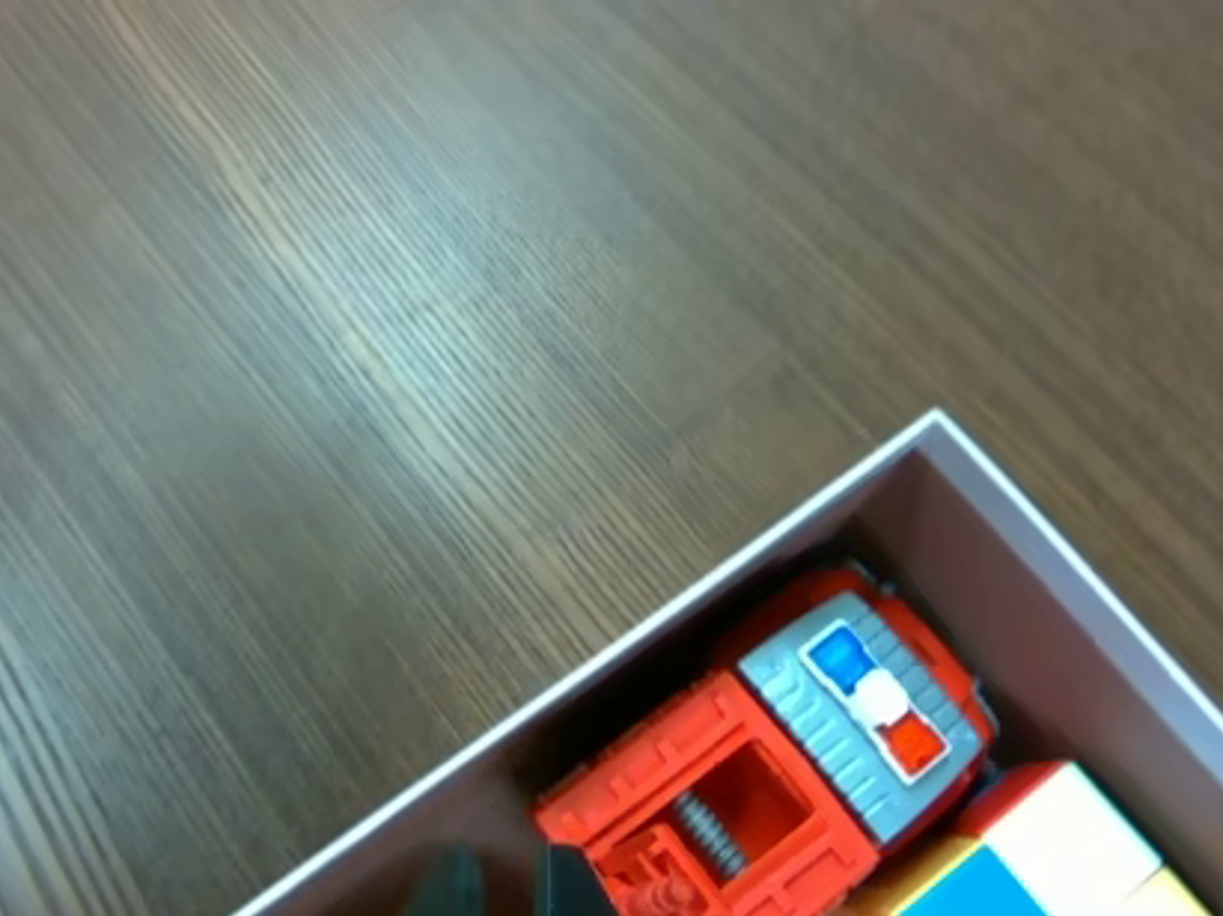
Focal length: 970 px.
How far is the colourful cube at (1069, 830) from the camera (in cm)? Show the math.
True span ≈ 2.3 cm
Edge pixels: (1021, 879), (1103, 797)
Span in the image = √((1103 − 1021)² + (879 − 797)²) = 116 px
Depth = focal length × true span ÷ span in the image = 970 × 2.3 ÷ 116 = 19.2 cm
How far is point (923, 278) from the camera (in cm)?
27.5
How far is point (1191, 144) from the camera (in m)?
0.281
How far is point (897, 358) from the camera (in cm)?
26.9
